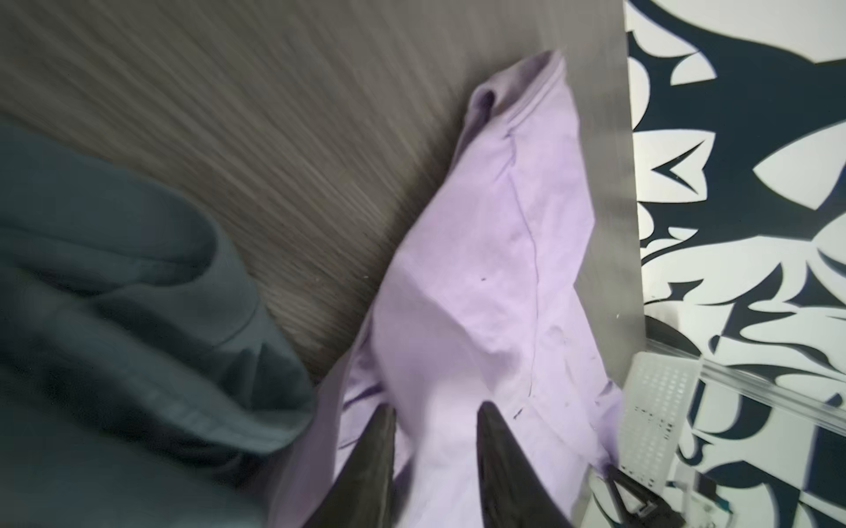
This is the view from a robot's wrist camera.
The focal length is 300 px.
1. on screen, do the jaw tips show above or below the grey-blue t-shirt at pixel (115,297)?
Below.
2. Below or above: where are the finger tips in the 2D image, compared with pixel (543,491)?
Above.
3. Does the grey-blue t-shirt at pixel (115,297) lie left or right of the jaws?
Left.
